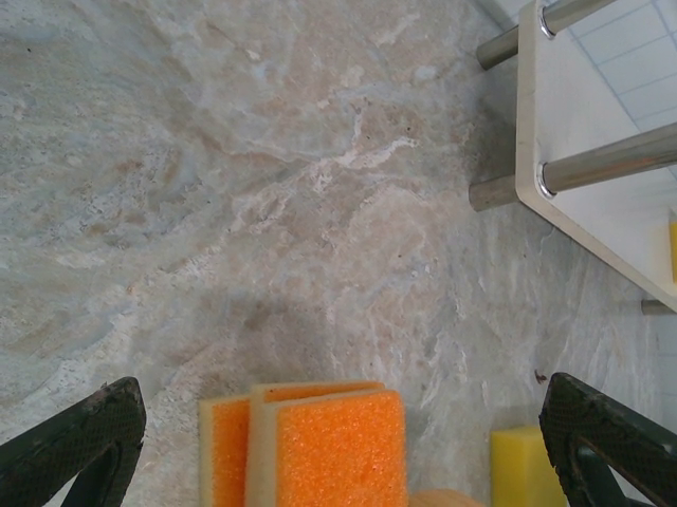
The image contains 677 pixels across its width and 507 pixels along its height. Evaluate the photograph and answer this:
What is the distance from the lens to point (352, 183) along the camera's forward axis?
285mm

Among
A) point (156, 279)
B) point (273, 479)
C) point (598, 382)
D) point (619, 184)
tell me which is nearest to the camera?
point (273, 479)

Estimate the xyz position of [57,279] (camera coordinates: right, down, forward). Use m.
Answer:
(-0.117, 0.010, 0.172)

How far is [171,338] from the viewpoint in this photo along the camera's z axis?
198 millimetres

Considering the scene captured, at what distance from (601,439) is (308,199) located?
0.684 ft

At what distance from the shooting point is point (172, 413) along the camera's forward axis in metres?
0.194

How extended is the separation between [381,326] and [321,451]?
0.411 ft

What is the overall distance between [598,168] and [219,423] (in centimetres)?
29.7

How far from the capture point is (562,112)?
14.55 inches

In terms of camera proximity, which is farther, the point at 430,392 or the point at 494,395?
the point at 494,395

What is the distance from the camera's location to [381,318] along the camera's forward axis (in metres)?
0.285

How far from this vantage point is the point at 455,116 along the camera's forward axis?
0.376 meters

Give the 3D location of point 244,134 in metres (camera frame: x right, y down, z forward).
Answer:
(-0.053, -0.069, 0.237)

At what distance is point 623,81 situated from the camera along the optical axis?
0.556 m

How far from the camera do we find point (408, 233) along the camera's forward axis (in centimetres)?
31.5

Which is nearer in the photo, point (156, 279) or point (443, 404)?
point (156, 279)

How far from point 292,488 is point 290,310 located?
0.102m

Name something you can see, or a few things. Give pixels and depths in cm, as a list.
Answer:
- orange sponge (339, 449): 17.4 cm
